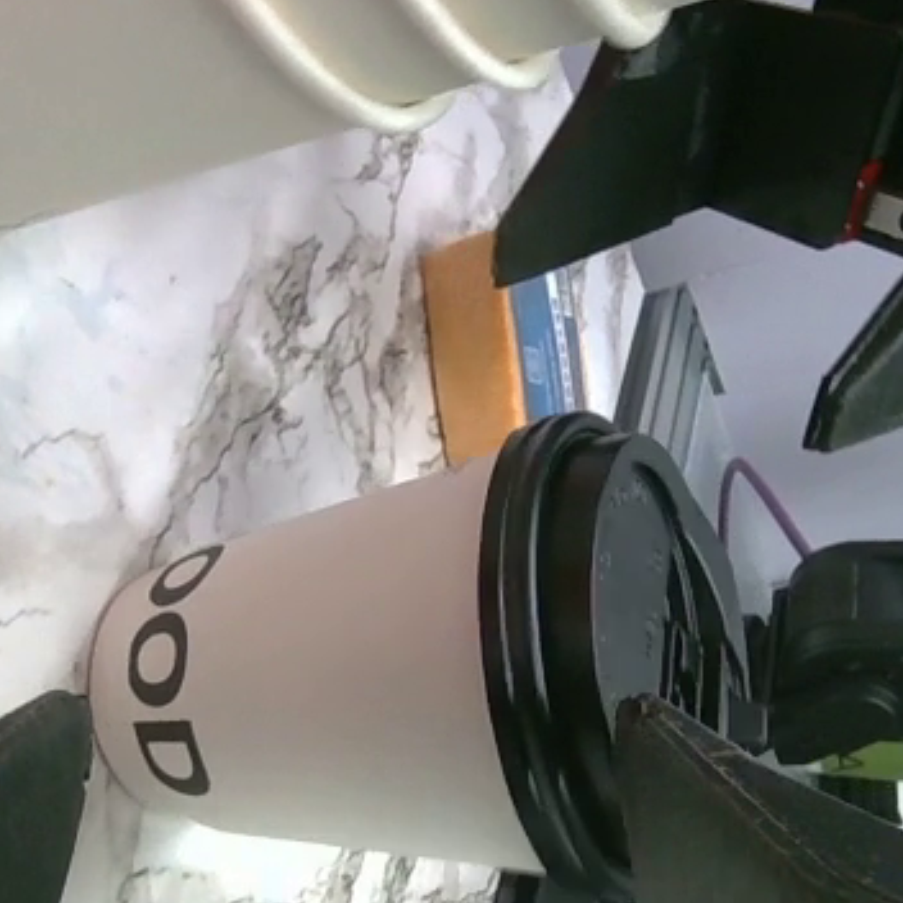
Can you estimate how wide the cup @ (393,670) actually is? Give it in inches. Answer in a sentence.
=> For the cup @ (393,670), the width is 2.8 inches.
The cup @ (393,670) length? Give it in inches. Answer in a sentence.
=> The length of the cup @ (393,670) is about 5.1 inches.
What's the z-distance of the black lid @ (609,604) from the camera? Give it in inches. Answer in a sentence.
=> The distance from the camera to the black lid @ (609,604) is 6.4 inches.
